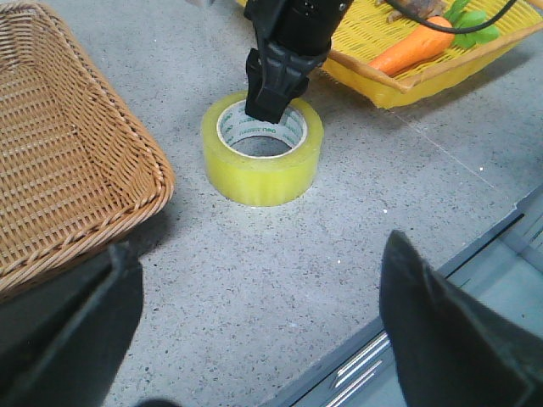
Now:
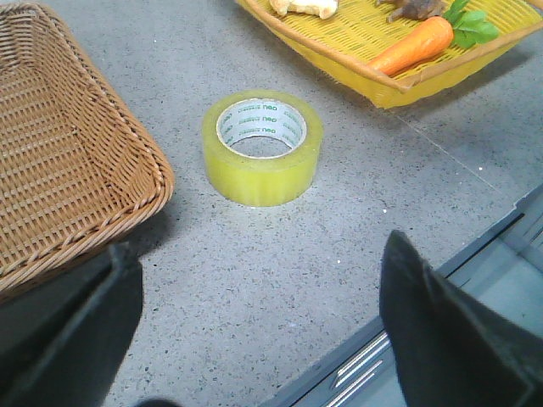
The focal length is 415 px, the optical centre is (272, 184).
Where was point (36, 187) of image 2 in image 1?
[35, 187]
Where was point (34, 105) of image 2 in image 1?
[34, 104]
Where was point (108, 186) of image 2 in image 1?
[108, 185]
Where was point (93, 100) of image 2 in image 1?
[93, 99]
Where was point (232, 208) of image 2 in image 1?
[233, 207]
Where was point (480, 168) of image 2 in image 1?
[481, 168]
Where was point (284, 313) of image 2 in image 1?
[285, 313]
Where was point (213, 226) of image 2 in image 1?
[213, 226]
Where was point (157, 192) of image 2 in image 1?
[157, 192]
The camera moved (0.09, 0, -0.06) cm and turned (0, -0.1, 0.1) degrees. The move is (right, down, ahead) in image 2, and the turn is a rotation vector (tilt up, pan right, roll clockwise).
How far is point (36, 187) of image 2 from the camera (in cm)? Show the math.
Same point in image 1: (35, 187)
Lens distortion: small
With the camera's turn undone = (35, 187) rotated by (0, 0.1, -0.1) degrees = (36, 187)
Shift in x = 36 - 36 = 0 px, too small to triangulate
Estimated depth ≈ 36.3 cm
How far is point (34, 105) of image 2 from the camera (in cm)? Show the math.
Same point in image 1: (34, 104)
Lens distortion: small
With the camera's turn undone = (34, 104) rotated by (0, 0.1, -0.1) degrees = (35, 104)
Shift in x = 35 - 34 = 1 px, too small to triangulate
Estimated depth ≈ 43.1 cm
